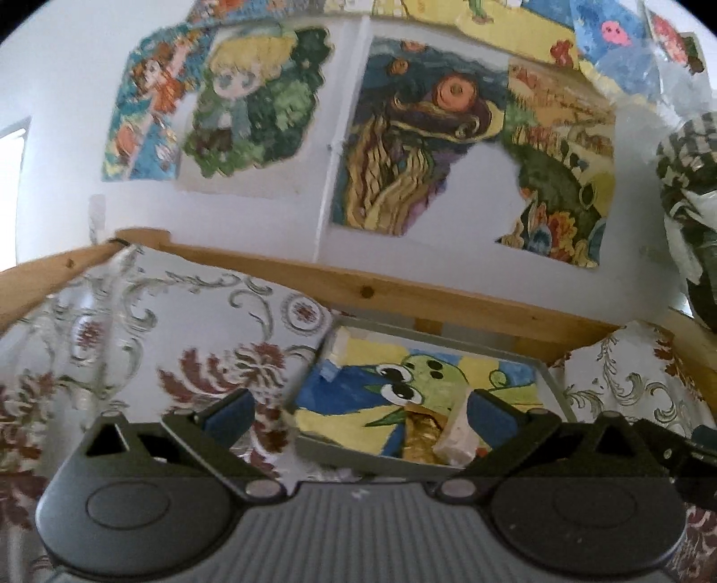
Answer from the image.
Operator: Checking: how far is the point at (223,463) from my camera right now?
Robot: ~6.8 centimeters
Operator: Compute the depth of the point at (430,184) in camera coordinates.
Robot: ~53.0 centimeters
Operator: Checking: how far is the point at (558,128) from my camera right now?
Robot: ~47.8 centimeters
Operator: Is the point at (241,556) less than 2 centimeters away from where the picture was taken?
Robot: no
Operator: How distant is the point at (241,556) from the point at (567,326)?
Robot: ~61.0 centimeters
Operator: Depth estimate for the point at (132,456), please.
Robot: ~6.0 centimeters
